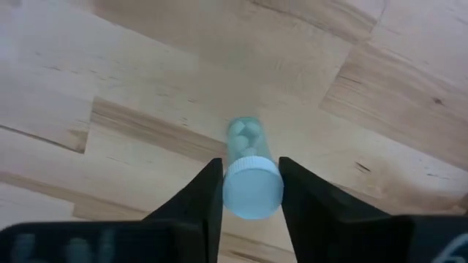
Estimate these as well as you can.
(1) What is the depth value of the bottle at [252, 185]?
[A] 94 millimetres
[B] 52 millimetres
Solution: A
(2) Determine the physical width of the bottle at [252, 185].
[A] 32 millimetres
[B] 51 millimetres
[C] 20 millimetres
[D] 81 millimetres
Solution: C
